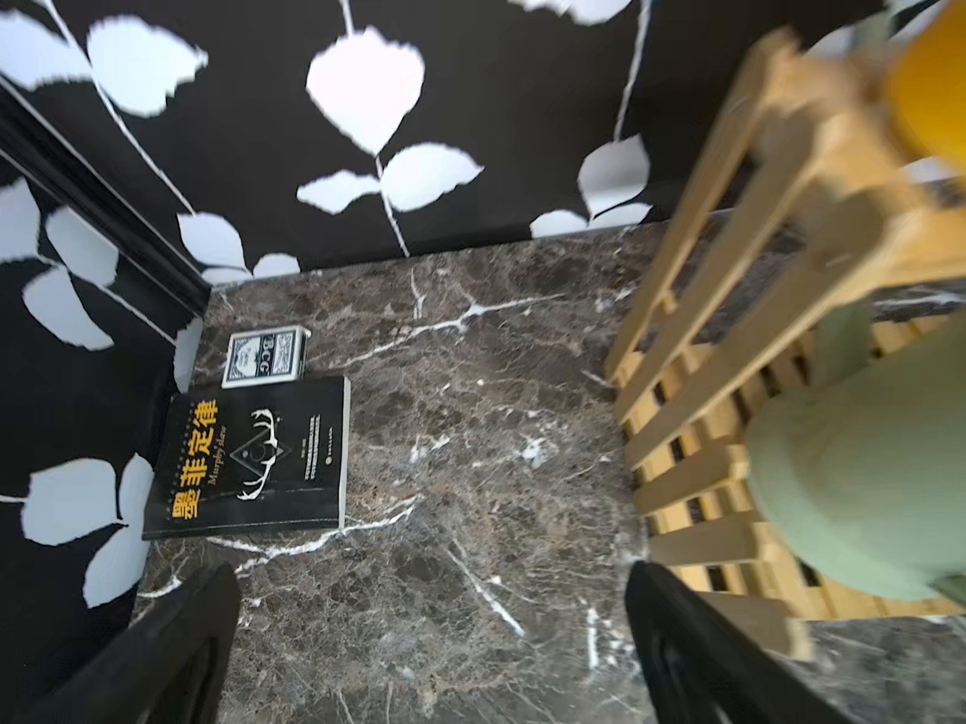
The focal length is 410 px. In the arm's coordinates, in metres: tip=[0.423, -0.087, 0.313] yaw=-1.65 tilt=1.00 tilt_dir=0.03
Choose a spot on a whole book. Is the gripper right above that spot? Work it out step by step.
Whole book: at (252, 461)
Spot straight below the gripper: (484, 594)
Error right in the picture ≈ -0.230 m
Error up in the picture ≈ 0.114 m
Picture right, in the arm's axes = (cos(yaw), sin(yaw)) = (cos(-1.65), sin(-1.65)) = (-0.079, -0.997)
Picture up, in the arm's axes = (-sin(yaw), cos(yaw)) = (0.997, -0.079)
Move = error right * picture right + error up * picture up = -0.230 * (-0.079, -0.997) + 0.114 * (0.997, -0.079) = (0.132, 0.220) m
Target = tip + move = (0.423, -0.087) + (0.132, 0.220) = (0.555, 0.133) m
Distance to move = sqrt(0.132^2 + 0.220^2) = 0.257 m
Lined up (within 0.02 m)? 0.257 >= 0.02, so no
